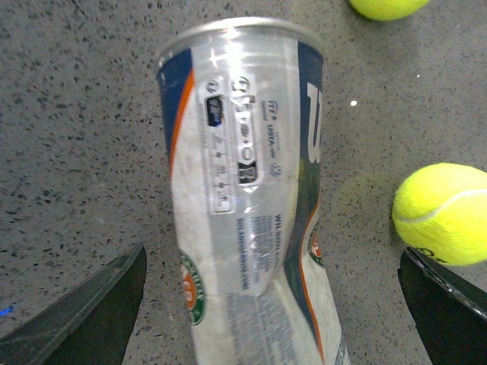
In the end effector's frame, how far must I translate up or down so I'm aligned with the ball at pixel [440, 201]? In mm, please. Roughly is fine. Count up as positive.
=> -29
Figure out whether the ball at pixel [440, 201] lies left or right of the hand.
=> right
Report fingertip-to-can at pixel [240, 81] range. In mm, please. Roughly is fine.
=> 56
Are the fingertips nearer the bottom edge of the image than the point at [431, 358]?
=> no
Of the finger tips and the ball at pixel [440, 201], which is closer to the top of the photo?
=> the ball at pixel [440, 201]
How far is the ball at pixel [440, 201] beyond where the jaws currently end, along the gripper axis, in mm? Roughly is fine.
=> 76
